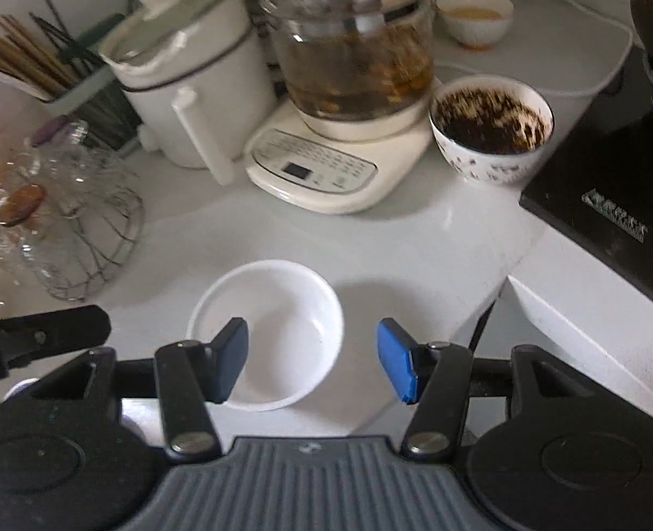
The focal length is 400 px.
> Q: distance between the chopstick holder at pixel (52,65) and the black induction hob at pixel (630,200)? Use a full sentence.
The Euclidean distance from the chopstick holder at pixel (52,65) to the black induction hob at pixel (630,200) measures 27.5 in.
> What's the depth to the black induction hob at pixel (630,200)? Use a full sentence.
The range from the camera to the black induction hob at pixel (630,200) is 12.1 in.
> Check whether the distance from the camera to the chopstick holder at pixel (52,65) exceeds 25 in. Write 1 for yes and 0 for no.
0
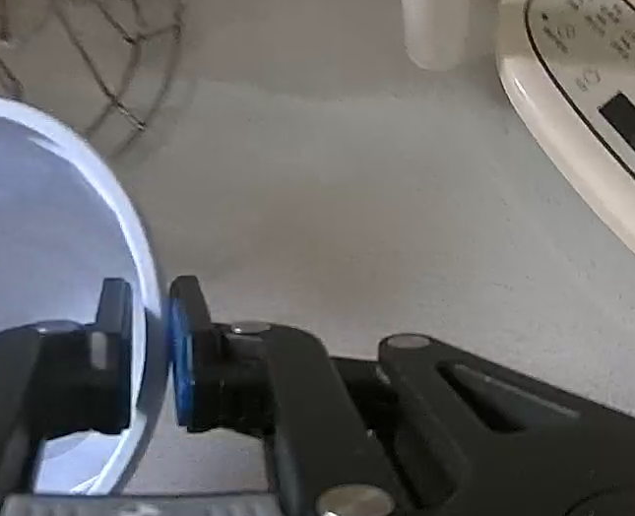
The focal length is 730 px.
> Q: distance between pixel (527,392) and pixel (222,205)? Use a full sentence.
The Euclidean distance from pixel (527,392) to pixel (222,205) measures 8.5 in.
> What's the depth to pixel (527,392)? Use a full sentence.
The range from the camera to pixel (527,392) is 3.5 in.
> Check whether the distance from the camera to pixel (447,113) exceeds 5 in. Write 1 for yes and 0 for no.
1
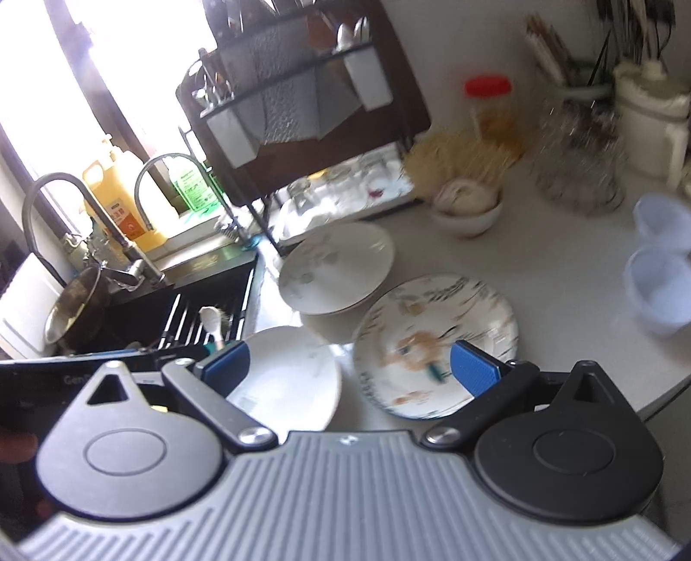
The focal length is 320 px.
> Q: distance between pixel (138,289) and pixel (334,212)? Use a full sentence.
The Euclidean distance from pixel (138,289) to pixel (334,212) measures 22.8 in.
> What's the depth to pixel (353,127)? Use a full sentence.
The range from the camera to pixel (353,127) is 20.2 in.
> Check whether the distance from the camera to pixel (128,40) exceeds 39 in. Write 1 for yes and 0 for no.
0
